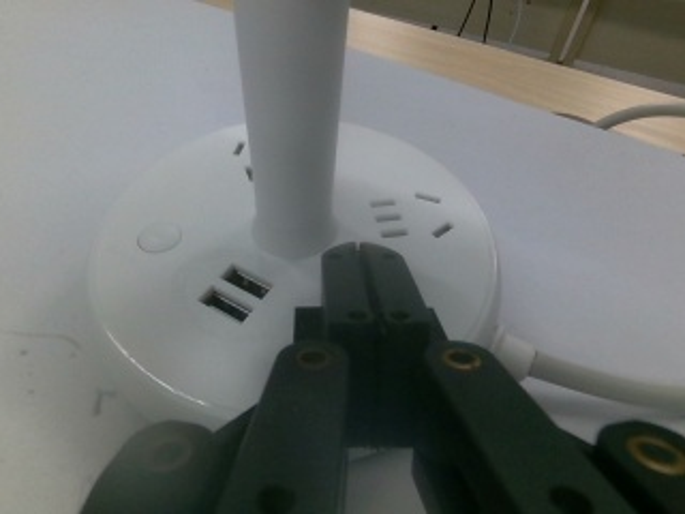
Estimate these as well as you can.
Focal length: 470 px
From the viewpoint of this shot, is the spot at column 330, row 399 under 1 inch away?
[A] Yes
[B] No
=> [B] No
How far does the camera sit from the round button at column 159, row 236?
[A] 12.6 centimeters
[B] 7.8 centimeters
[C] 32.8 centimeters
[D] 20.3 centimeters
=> [A] 12.6 centimeters
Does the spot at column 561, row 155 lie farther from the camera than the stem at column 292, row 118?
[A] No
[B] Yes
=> [B] Yes
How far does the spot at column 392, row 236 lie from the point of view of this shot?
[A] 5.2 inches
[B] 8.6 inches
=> [A] 5.2 inches
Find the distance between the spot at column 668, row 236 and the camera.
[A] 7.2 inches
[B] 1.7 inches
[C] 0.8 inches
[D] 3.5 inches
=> [A] 7.2 inches
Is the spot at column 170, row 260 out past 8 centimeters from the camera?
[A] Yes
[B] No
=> [A] Yes
